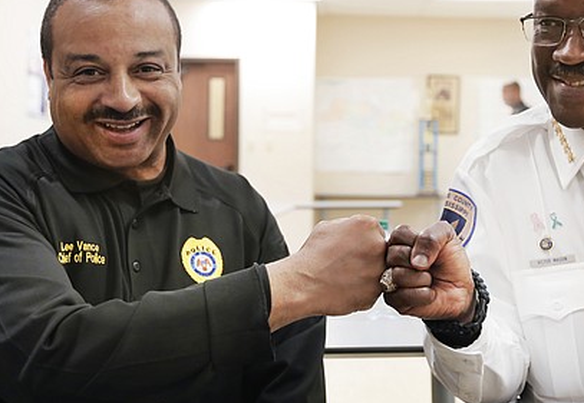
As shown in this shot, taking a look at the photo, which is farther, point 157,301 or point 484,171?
point 484,171

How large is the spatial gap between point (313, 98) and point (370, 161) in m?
1.13

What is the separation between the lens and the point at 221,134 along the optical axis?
8.67 meters

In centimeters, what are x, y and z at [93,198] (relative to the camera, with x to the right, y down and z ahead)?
(-32, -1, 127)

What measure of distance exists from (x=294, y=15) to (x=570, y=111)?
7453 millimetres

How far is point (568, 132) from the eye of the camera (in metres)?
1.39

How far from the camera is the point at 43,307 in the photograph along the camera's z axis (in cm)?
99

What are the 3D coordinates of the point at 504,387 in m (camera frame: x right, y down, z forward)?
(0.36, 0.31, 1.29)

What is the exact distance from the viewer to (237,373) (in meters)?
1.29

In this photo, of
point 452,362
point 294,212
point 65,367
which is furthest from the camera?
point 294,212

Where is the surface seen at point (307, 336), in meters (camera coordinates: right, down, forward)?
(0.03, 0.23, 1.31)

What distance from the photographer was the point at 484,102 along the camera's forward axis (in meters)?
9.16

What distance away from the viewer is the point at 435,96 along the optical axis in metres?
9.22

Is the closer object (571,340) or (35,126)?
(571,340)

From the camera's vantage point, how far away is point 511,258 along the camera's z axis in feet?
4.48

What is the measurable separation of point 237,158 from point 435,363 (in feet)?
24.3

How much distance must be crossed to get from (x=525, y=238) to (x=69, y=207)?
0.78 m

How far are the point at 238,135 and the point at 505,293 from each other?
290 inches

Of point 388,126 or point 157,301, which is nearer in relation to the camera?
point 157,301

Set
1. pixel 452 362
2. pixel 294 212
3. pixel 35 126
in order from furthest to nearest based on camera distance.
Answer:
pixel 294 212 → pixel 35 126 → pixel 452 362

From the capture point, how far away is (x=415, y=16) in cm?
917

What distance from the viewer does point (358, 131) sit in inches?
363

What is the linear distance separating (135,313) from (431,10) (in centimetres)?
836
